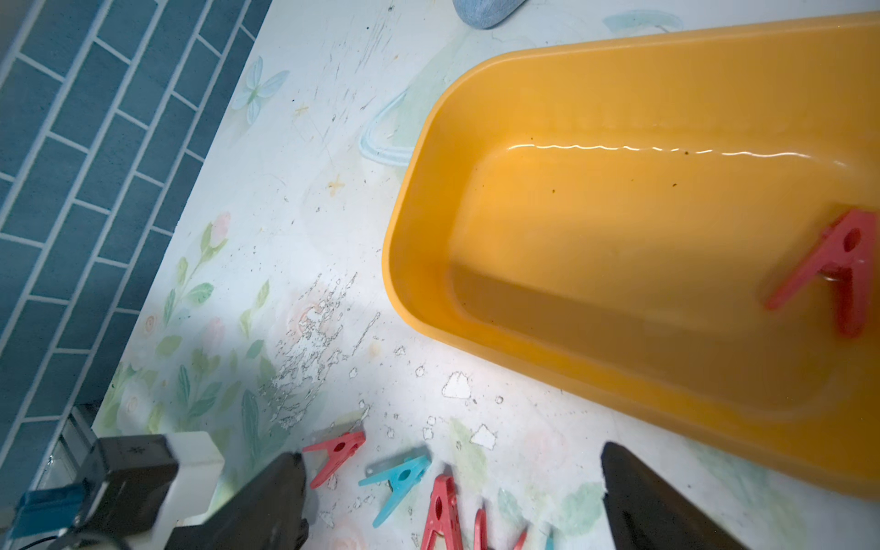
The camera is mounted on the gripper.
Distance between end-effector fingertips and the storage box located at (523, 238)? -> approx 6.4 in
